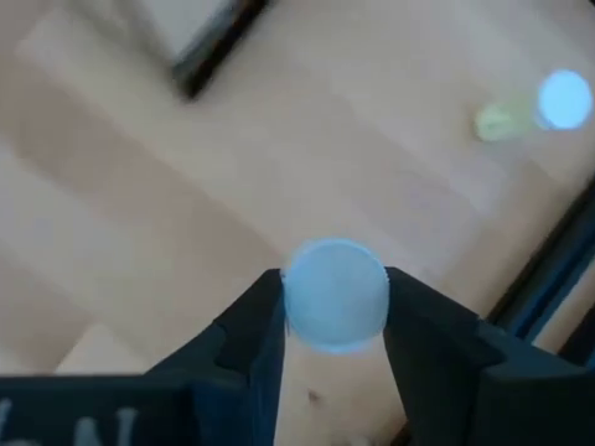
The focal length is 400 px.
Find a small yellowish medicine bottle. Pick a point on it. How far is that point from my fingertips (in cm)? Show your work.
Where the fingertips would meet: at (329, 285), depth ≈ 10.9 cm
Small yellowish medicine bottle: at (562, 102), depth ≈ 18.3 cm
Forward = object depth - fingertip depth = 18.3 - 10.9 = 7.4 cm
Right of the fingertips ≈ 11.5 cm
Down from the fingertips ≈ -7.1 cm
Straight-line distance = sqrt(forward^2 + right^2 + down^2) = sqrt(7.4^2 + 11.5^2 + (-7.1)^2) = 15.4 cm
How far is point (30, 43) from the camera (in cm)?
21.6
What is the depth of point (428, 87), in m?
0.237
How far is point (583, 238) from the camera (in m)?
0.234
